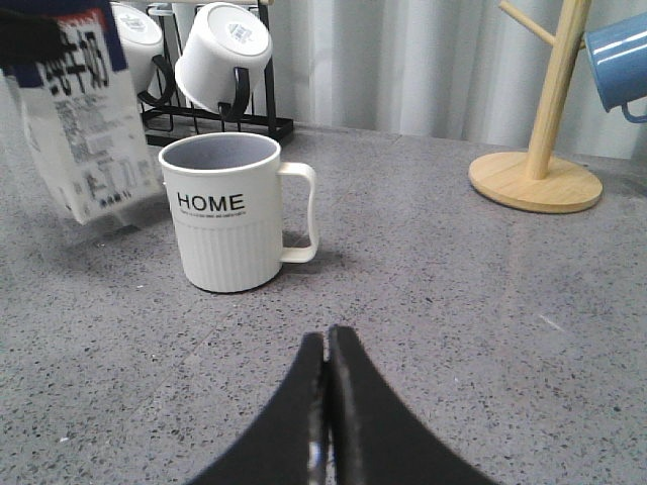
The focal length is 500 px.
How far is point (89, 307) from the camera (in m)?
0.347
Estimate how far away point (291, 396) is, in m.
0.084
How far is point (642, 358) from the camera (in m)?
0.304
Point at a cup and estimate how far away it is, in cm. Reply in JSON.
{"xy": [220, 176], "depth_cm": 31.1}
